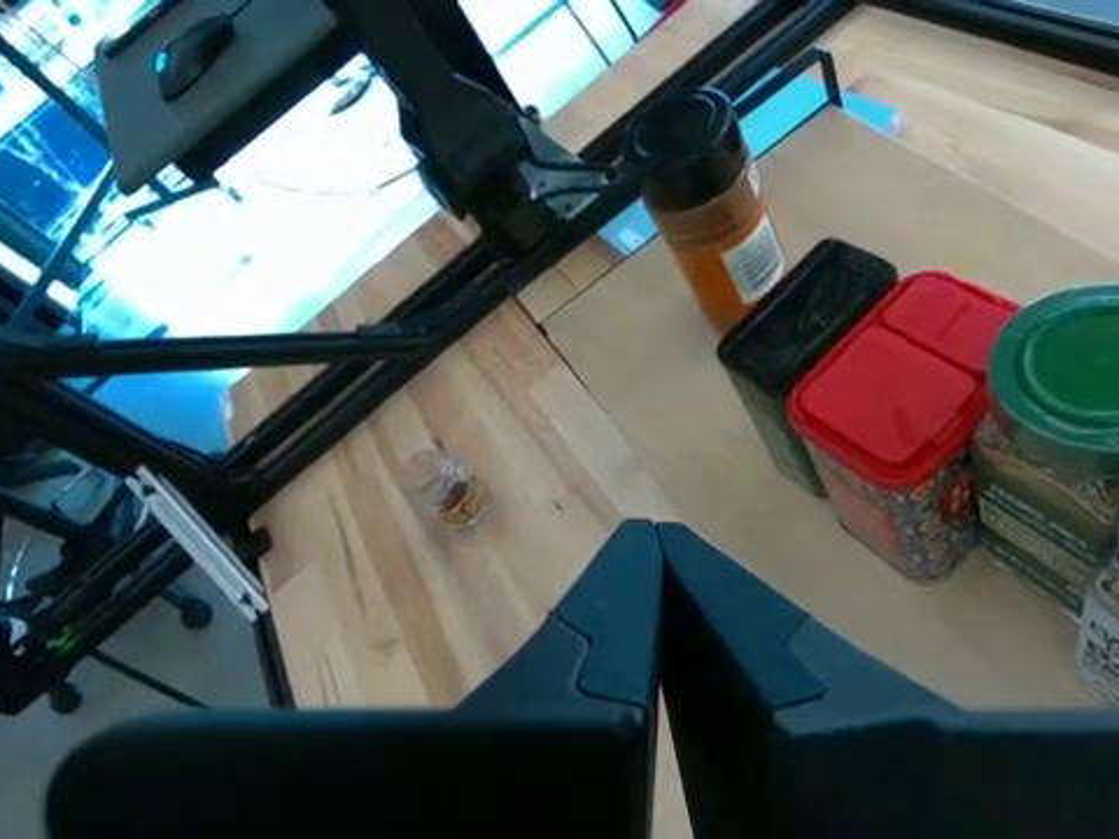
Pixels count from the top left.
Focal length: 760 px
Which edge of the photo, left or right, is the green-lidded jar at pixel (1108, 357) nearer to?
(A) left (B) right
B
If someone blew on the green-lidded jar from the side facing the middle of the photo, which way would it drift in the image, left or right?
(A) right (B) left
A
